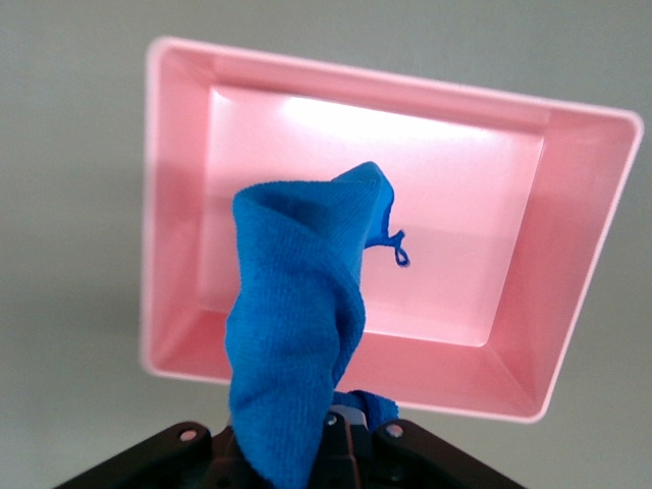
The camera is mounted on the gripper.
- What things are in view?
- A blue cloth, a pink bin, a black gripper and a grey surface are in view.
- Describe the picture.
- A black gripper holds a blue cloth over an empty pink plastic bin on a plain grey surface.
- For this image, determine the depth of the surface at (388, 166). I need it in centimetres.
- The camera is 35.7 cm from the surface at (388, 166).
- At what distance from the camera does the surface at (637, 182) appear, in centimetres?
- Maybe 35.9 cm.
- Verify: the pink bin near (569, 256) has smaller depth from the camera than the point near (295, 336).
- No.
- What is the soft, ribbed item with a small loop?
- It is a blue cloth.
